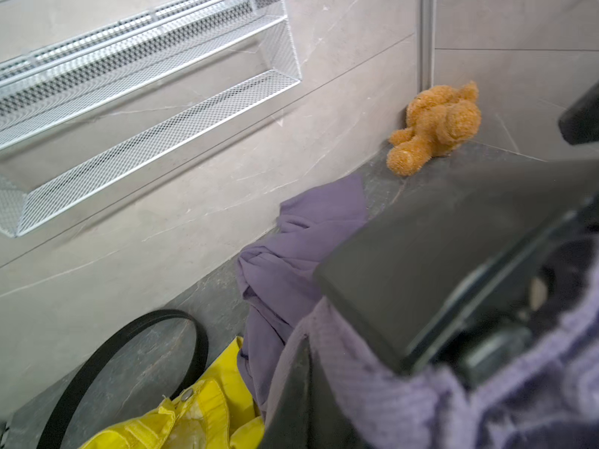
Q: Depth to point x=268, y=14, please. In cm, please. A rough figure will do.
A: Depth: 37cm.
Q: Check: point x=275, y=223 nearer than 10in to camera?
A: no
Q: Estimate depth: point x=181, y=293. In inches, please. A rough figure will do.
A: Depth: 23in.
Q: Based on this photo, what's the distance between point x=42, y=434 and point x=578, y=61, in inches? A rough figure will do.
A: The distance is about 43in.
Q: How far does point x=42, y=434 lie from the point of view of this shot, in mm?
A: About 444mm.
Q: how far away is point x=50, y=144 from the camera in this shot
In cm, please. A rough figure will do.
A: I'd estimate 39cm.
